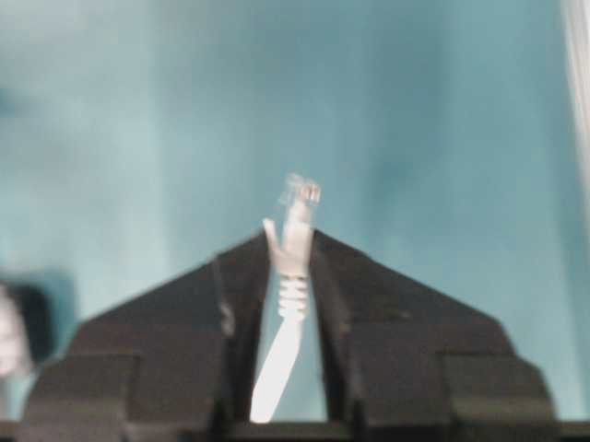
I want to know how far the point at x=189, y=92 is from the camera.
0.198 metres.
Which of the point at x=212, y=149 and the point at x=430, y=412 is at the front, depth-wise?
The point at x=430, y=412, by the look of it.
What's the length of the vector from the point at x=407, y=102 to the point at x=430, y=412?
About 0.134 metres apart.
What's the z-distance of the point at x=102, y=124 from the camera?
About 0.205 metres from the camera.
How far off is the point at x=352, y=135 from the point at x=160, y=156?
About 0.065 metres apart.
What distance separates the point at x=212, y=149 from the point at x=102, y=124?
roughly 0.039 metres
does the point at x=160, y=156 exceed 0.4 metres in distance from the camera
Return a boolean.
False
